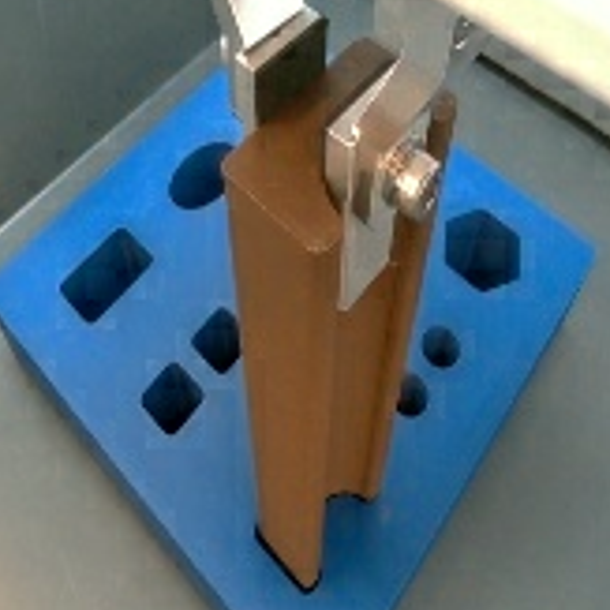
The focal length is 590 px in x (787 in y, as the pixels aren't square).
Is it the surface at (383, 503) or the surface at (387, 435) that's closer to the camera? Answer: The surface at (387, 435)
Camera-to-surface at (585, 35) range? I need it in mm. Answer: 71 mm
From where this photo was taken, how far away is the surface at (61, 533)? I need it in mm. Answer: 286 mm
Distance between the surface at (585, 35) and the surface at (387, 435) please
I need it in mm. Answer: 149 mm
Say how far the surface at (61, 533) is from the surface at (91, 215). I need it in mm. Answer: 128 mm
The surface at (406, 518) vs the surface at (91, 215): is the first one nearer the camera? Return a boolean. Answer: True
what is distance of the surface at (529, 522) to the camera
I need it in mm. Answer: 296 mm
